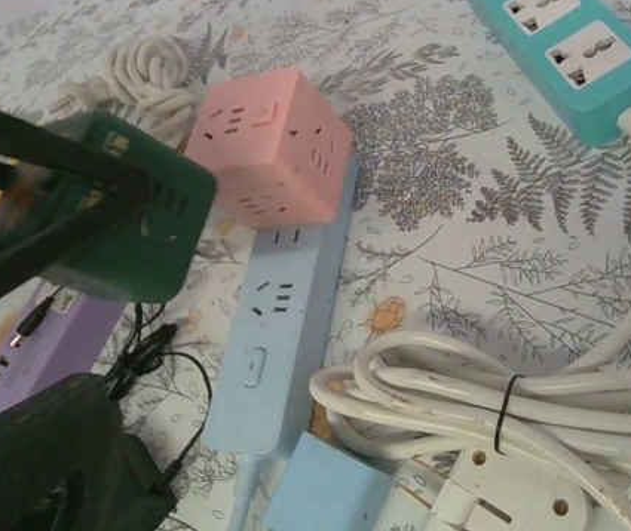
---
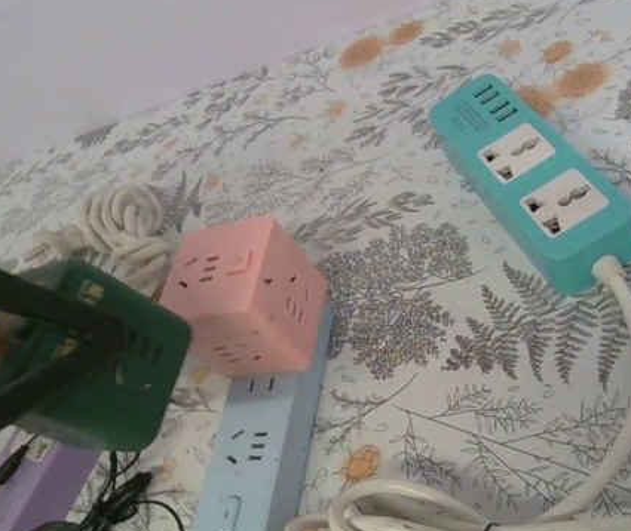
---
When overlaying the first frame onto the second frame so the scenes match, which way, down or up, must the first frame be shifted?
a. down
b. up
a. down

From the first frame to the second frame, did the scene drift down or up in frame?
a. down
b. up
a. down

